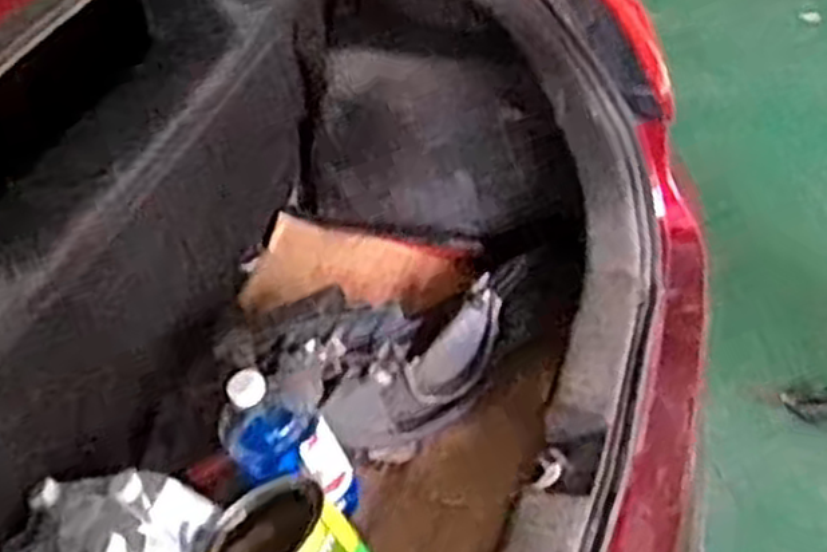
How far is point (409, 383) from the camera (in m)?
1.356
